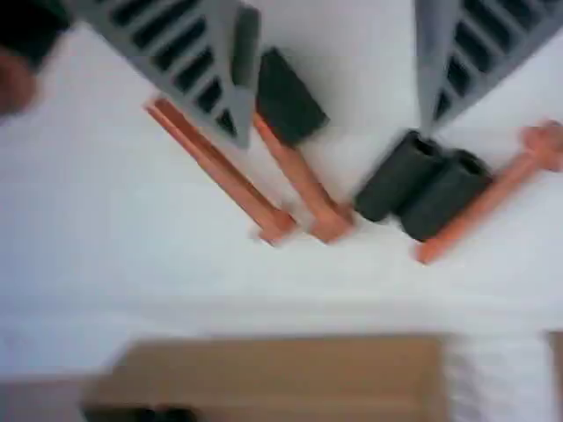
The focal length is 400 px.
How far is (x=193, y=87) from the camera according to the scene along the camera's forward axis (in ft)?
0.25

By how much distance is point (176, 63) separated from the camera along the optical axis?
0.07 m

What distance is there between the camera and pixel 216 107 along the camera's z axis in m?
0.08

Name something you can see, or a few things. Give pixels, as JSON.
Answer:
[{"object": "black sleeve", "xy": [286, 97]}, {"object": "copper bolt", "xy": [303, 185]}, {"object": "bare bolt", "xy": [220, 168]}]

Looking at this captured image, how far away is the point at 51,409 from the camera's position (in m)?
0.23
